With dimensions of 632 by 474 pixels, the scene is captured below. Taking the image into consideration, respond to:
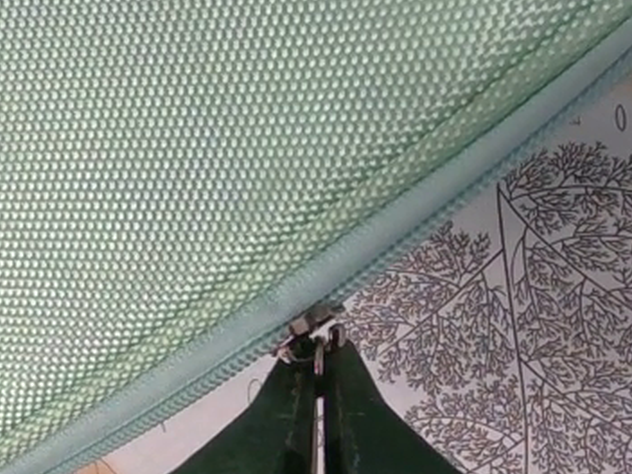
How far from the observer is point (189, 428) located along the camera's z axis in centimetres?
23.8

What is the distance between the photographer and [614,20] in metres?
0.105

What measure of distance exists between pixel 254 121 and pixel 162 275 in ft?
0.092

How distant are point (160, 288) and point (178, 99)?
0.095 feet

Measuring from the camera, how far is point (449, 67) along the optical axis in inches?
4.20

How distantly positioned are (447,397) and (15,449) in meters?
0.116

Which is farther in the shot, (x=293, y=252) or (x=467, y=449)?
(x=467, y=449)

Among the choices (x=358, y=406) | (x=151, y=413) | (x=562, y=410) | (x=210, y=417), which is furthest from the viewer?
(x=210, y=417)

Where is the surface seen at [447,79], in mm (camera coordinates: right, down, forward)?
(18, -21, 107)

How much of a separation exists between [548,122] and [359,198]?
0.028 metres

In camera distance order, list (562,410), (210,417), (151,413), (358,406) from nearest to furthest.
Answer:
(358,406), (151,413), (562,410), (210,417)

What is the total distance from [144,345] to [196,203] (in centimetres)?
2.5

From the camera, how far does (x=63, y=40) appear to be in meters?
0.117

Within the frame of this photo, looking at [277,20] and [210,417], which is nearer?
[277,20]

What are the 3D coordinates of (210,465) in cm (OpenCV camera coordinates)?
(-1.2, 2.6, 8.6)

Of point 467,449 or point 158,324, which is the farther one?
point 467,449

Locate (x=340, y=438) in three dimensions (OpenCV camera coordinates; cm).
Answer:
(0.3, 2.5, 9.4)

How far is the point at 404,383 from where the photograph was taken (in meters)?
0.212

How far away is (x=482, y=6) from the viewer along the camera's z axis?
0.345 ft

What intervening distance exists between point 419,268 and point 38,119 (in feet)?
0.370

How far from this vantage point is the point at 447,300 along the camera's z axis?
20.4 cm

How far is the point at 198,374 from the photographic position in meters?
0.120

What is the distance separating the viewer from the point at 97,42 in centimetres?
11.5
